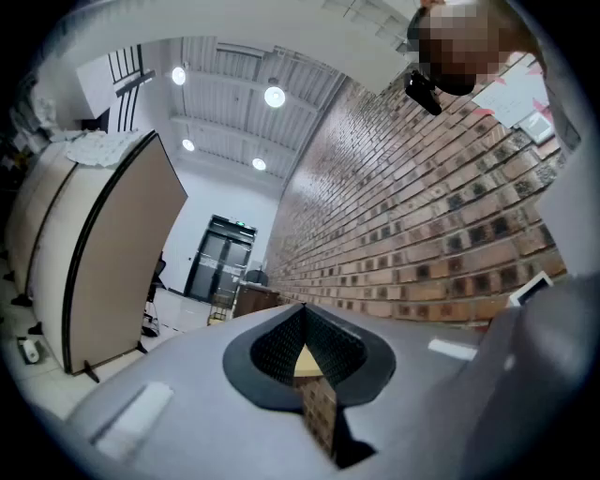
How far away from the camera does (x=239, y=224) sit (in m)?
5.41

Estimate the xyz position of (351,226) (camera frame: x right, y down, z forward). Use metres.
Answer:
(0.270, -0.062, 0.736)

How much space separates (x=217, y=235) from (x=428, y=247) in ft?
19.38

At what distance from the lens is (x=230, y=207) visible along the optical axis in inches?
211.32

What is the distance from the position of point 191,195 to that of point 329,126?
5672mm

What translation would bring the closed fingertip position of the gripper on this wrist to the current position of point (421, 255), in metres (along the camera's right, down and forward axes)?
(0.345, -0.002, 0.231)

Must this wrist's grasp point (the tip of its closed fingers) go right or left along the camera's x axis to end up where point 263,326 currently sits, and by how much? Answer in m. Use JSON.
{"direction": "left", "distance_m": 0.030}

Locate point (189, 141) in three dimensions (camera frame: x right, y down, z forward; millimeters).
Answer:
(-4196, -3669, 3891)

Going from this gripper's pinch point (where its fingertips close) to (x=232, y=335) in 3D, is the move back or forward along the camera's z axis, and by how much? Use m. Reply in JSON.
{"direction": "back", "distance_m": 0.046}

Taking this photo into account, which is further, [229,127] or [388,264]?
[229,127]

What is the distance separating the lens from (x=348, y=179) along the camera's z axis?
3.005 feet

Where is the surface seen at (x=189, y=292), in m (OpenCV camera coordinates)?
(-3.992, 1.948, 4.138)

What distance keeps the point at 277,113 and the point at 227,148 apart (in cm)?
273.1

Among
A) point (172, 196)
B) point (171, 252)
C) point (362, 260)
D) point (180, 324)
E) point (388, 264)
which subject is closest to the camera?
point (388, 264)

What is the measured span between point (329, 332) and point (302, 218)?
65.72 inches

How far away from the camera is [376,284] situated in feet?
1.56

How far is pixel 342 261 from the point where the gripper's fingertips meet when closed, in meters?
0.64

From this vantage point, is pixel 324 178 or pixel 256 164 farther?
pixel 256 164

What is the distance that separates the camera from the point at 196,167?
5.07 metres

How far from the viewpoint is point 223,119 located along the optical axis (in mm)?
3805

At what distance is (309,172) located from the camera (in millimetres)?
2192

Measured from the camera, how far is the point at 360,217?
68.4 centimetres

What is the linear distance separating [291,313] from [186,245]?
6022mm

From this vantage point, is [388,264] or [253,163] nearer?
[388,264]

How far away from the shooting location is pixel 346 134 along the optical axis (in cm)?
118.2

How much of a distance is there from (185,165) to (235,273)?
5.32m

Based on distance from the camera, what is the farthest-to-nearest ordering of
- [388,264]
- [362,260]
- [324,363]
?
[362,260] → [388,264] → [324,363]
